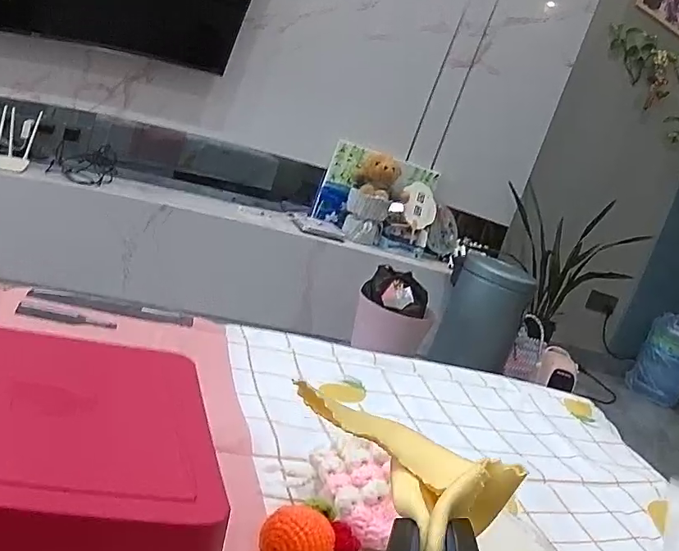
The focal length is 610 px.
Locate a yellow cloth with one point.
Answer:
(435, 472)

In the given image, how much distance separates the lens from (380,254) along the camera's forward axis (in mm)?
1932

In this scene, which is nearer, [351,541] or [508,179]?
[351,541]

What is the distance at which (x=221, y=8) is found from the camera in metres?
1.714

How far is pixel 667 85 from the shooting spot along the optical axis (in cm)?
231.8

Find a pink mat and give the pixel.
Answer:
[107, 332]

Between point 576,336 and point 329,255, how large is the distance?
4.540ft

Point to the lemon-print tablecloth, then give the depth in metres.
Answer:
(517,432), 0.606 metres

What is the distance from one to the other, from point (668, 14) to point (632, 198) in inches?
34.12

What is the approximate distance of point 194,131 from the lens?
1914mm

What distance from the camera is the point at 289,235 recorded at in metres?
1.831

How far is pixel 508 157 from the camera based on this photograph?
2237mm

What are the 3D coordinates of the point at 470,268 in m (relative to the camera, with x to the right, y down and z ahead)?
(0.401, -0.025, 1.875)

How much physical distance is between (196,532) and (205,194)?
1869 mm

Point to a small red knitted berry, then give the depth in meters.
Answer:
(346, 539), 0.314 meters

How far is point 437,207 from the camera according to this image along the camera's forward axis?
2.180 metres

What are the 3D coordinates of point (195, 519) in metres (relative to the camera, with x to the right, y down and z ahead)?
(-0.043, 0.067, 0.163)

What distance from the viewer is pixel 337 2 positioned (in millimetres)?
1896

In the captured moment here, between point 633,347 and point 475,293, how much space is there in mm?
1363

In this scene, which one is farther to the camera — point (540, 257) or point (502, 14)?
point (540, 257)

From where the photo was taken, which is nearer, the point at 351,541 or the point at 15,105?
the point at 351,541

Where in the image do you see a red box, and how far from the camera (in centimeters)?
(42,488), 15.4 centimeters
